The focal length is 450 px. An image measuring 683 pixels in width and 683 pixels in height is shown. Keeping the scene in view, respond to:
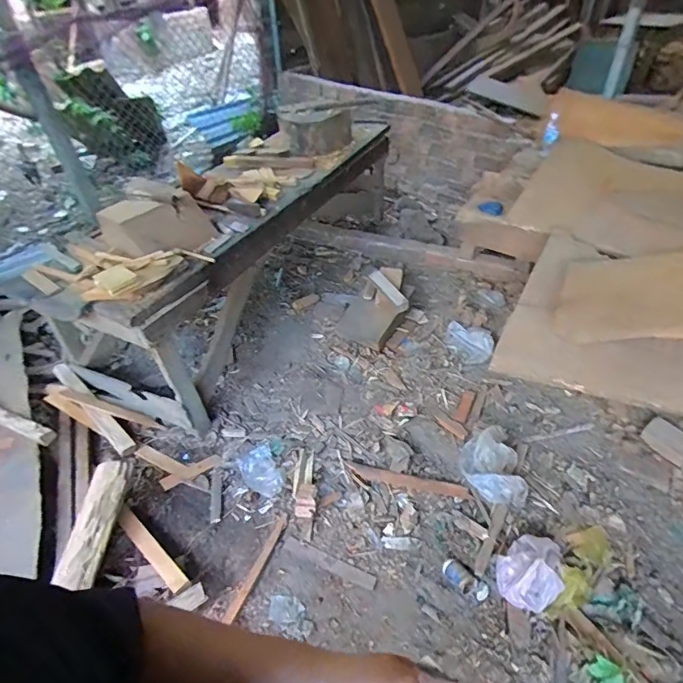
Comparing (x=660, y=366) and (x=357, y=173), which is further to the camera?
(x=357, y=173)

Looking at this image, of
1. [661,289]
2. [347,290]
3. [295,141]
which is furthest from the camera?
[347,290]

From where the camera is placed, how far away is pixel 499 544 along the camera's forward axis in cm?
146.2

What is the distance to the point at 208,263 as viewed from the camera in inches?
63.92

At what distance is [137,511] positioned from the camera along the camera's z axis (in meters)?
1.527

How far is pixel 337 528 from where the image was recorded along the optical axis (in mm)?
1538

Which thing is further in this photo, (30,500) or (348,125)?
(348,125)

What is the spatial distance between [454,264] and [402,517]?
1.484 m

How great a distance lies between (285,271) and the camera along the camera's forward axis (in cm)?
253.9

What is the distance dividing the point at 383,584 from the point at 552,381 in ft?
3.536

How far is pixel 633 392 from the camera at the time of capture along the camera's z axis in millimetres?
1778

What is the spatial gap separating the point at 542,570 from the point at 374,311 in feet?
4.129

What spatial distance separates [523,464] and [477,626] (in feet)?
1.926

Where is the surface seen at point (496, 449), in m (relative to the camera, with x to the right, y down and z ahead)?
(0.561, 0.389, 1.627)

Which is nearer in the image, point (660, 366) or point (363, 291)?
point (660, 366)

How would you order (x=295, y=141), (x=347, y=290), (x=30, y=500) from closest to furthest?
(x=30, y=500)
(x=295, y=141)
(x=347, y=290)

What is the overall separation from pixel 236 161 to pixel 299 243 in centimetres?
63.3

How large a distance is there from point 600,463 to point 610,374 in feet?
1.215

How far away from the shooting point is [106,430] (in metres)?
1.734

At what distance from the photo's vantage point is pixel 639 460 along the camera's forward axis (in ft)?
5.487

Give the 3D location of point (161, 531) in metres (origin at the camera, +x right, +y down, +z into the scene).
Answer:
(-0.593, 0.625, 1.482)

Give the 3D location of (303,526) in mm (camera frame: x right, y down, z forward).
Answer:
(-129, 626, 1520)

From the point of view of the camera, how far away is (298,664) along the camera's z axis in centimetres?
32.6
